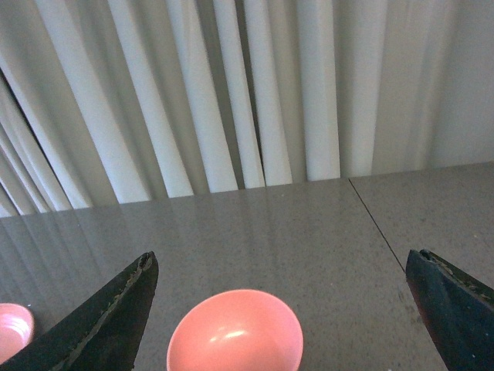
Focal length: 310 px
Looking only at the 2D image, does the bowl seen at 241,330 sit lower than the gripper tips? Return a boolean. True.
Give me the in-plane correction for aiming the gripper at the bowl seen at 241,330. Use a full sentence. The horizontal and vertical correction to target the bowl seen at 241,330 is 0.016 metres to the left and 0.259 metres down.
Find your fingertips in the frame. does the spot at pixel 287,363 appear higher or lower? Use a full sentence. The spot at pixel 287,363 is lower in the frame.
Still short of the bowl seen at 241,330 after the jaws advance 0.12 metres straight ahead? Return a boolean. true
